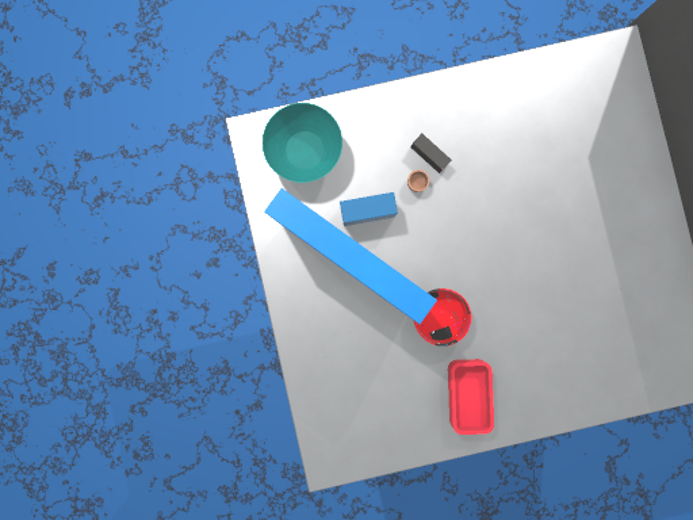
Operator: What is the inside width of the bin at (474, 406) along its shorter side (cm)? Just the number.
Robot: 5.6
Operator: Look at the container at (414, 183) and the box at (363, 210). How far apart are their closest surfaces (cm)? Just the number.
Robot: 3.3
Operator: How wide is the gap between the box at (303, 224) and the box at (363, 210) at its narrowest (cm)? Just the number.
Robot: 2.1
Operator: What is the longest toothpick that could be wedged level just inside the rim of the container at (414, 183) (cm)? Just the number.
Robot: 3.1
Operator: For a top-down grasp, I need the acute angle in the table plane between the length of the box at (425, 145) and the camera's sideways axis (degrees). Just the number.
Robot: 42
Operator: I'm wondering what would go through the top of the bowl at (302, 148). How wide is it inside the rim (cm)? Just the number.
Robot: 12.8
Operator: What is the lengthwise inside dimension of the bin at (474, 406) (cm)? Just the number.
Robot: 10.6
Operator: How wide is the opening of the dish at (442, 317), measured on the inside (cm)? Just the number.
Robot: 9.0
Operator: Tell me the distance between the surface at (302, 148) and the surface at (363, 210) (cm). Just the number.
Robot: 16.1
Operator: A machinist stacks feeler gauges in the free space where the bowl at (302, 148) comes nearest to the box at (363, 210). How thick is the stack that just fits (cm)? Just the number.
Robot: 4.8
